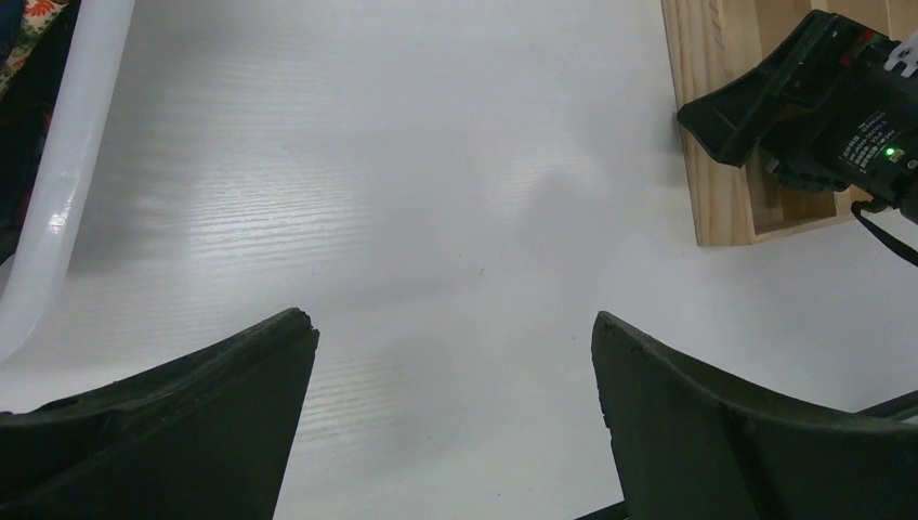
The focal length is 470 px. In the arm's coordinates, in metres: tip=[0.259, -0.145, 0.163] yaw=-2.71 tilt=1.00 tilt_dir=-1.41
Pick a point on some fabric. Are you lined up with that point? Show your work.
Fabric: pixel (29, 29)
Where the gripper would land, going straight down: (365, 303)
Gap right in the picture ≈ -0.132 m
Gap up in the picture ≈ 0.097 m
Picture right, in the arm's axes = (cos(yaw), sin(yaw)) = (cos(-2.71), sin(-2.71)) = (-0.908, -0.418)
Picture up, in the arm's axes = (-sin(yaw), cos(yaw)) = (0.418, -0.908)
Move = gap right * picture right + gap up * picture up = -0.132 * (-0.908, -0.418) + 0.097 * (0.418, -0.908) = (0.160, -0.033) m
Target = tip + move = (0.259, -0.145) + (0.160, -0.033) = (0.419, -0.178) m
Distance to move = sqrt(0.160^2 + (-0.033)^2) = 0.163 m
Lined up (within 0.02 m)? 0.163 >= 0.02, so no
